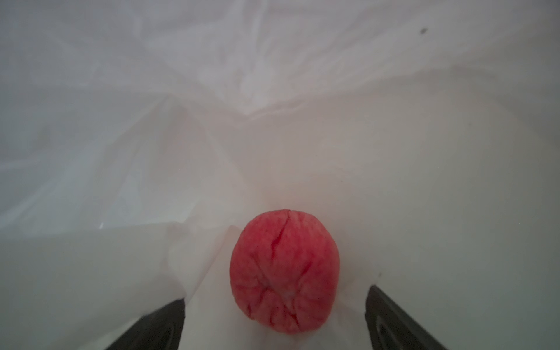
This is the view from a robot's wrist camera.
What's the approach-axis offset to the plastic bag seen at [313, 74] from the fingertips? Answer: 17.3 cm
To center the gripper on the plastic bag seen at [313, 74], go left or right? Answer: Right
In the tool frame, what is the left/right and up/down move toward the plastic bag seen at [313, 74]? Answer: Right by 4.5 cm and up by 9.2 cm
